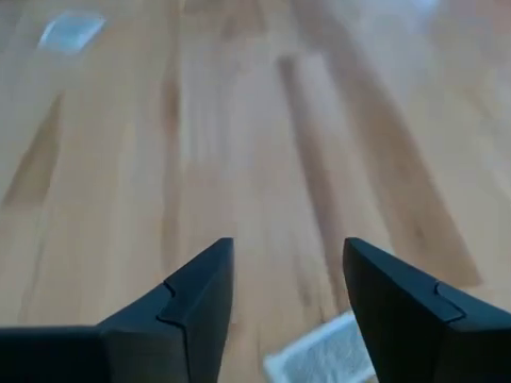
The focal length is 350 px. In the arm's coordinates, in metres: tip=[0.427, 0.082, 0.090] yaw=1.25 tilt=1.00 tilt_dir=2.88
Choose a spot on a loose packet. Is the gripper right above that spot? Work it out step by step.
Loose packet: at (324, 356)
Where the gripper would land: (296, 331)
Error right in the image ≈ 0.014 m
Error up in the image ≈ -0.013 m
Image right, in the arm's axes = (cos(yaw), sin(yaw)) = (cos(1.25), sin(1.25)) = (0.315, 0.949)
Image up, in the arm's axes = (-sin(yaw), cos(yaw)) = (-0.949, 0.315)
Move = error right · image right + error up · image up = 0.014 · (0.315, 0.949) + (-0.013) · (-0.949, 0.315) = (0.017, 0.009) m
Target = tip + move = (0.427, 0.082) + (0.017, 0.009) = (0.444, 0.091) m
Length of the move = √(0.017² + 0.009²) = 0.019 m
Lined up (within 0.02 m)? 0.019 < 0.02, so yes
